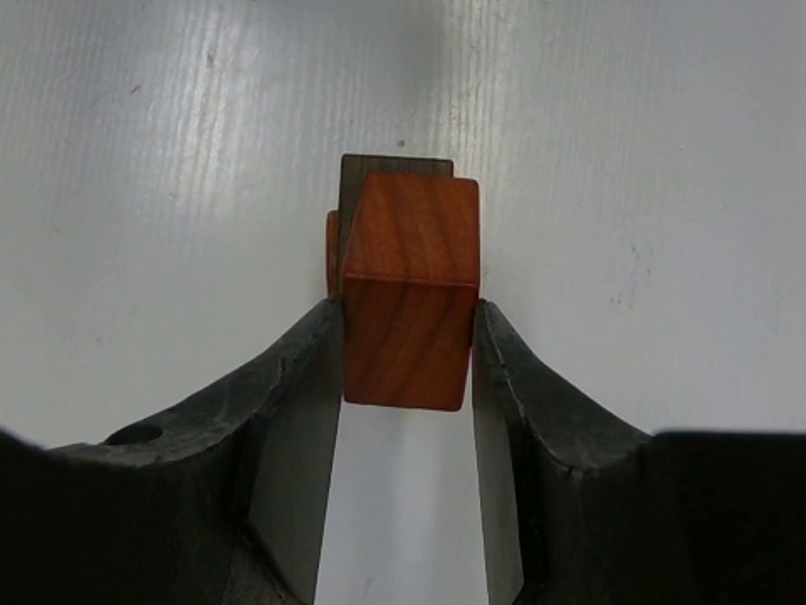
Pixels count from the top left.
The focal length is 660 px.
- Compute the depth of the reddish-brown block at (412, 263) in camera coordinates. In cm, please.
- It's roughly 14.1 cm from the lens.
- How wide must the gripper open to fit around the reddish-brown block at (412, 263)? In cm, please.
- 2.8 cm wide.
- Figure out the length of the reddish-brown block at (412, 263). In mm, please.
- About 57 mm.
